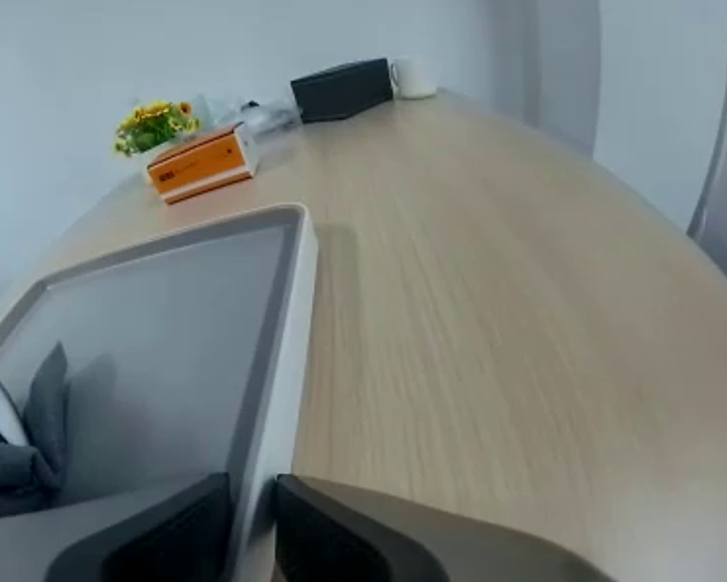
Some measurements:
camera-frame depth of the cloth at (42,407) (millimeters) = 93
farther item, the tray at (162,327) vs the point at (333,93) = point at (333,93)
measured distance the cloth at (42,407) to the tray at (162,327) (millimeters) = 92
